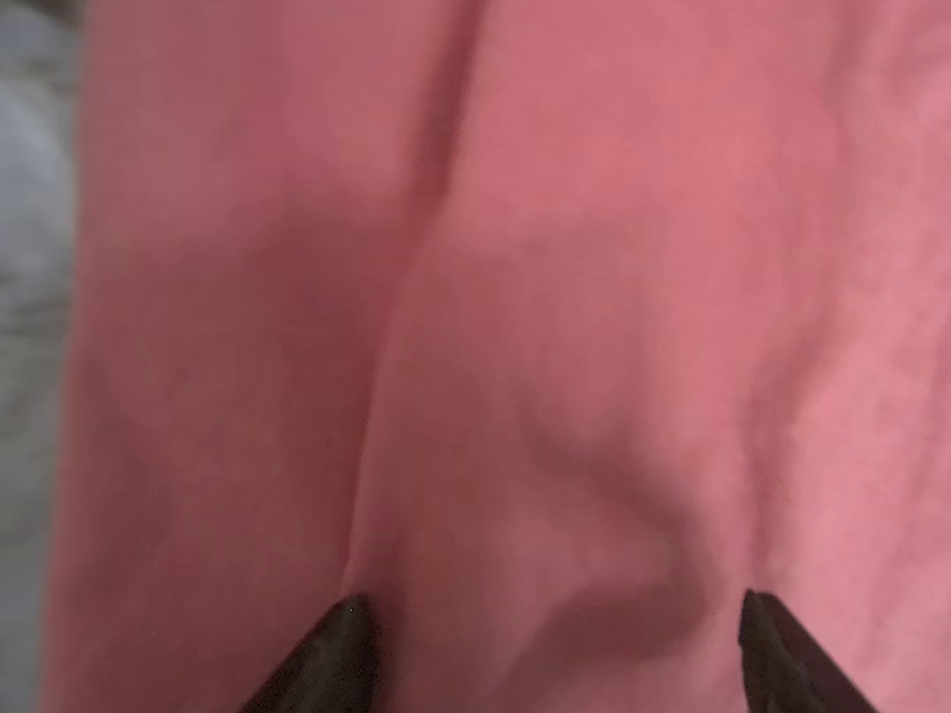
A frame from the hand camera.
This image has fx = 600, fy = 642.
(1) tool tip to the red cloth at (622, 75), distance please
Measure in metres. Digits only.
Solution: 0.085
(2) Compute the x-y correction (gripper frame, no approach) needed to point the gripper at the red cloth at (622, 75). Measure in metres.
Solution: right by 0.012; up by 0.073
